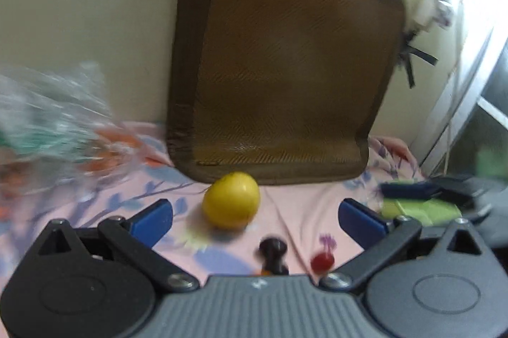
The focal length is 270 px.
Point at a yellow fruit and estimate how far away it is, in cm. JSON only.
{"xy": [231, 200], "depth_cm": 27.1}
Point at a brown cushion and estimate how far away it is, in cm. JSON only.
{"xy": [284, 63], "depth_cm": 36.1}
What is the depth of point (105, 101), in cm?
31.0
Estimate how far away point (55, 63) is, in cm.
25.3
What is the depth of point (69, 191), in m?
0.24
